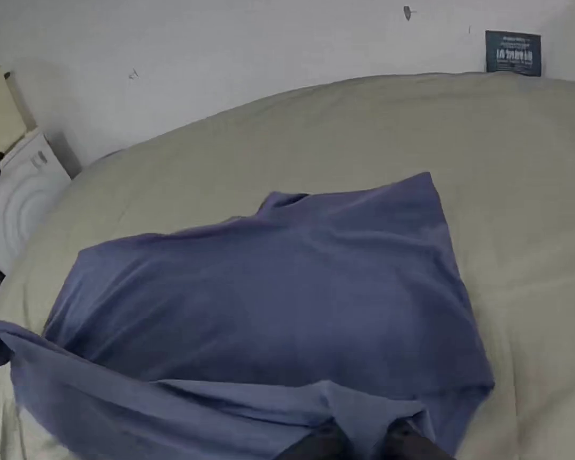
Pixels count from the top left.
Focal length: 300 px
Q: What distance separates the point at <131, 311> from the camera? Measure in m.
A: approximately 0.316m
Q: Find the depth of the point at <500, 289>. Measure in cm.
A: approximately 20.4cm
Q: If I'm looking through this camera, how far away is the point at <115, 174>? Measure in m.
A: approximately 0.927m
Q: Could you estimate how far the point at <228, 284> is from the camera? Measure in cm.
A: approximately 29.1cm
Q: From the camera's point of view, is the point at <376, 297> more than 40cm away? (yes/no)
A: no
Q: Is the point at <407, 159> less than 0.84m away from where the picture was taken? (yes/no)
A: yes
